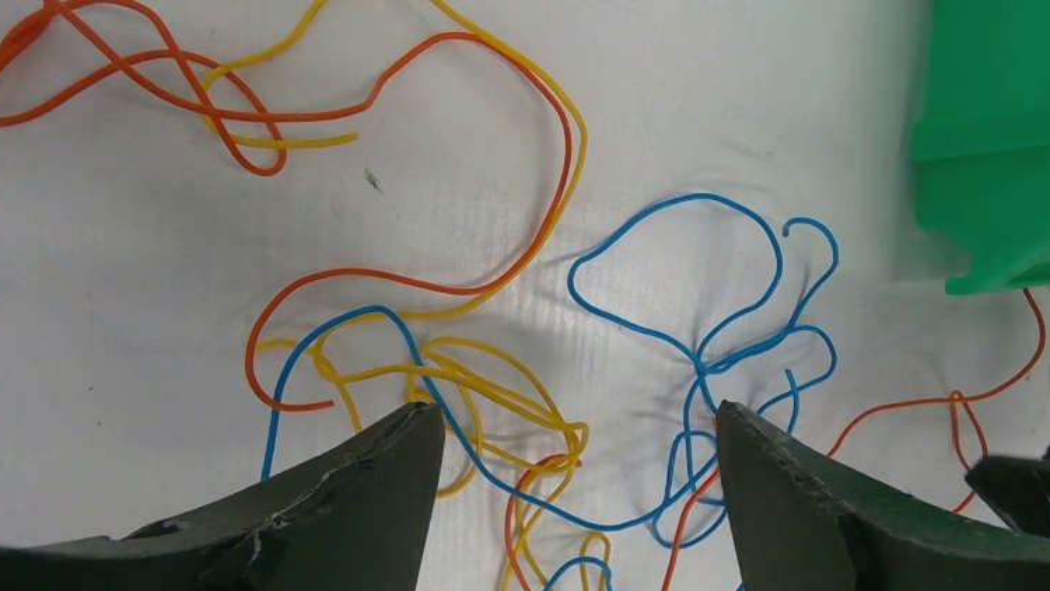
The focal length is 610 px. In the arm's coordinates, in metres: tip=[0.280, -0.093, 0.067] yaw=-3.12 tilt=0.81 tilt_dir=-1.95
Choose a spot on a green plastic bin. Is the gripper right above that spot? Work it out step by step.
Green plastic bin: pixel (1039, 132)
Going straight down, the gripper lands at: (512, 372)
Gap right in the picture ~ 0.157 m
Gap up in the picture ~ 0.078 m
Picture right, in the arm's axes = (cos(yaw), sin(yaw)) = (cos(-3.12), sin(-3.12)) = (-1.000, -0.022)
Picture up, in the arm's axes = (-sin(yaw), cos(yaw)) = (0.022, -1.000)
Move = gap right * picture right + gap up * picture up = 0.157 * (-1.000, -0.022) + 0.078 * (0.022, -1.000) = (-0.155, -0.081) m
Goal = tip + move = (0.280, -0.093) + (-0.155, -0.081) = (0.125, -0.174) m
Length of the move = sqrt((-0.155)**2 + (-0.081)**2) = 0.175 m
Lined up (within 0.02 m)? 0.175 >= 0.02, so no
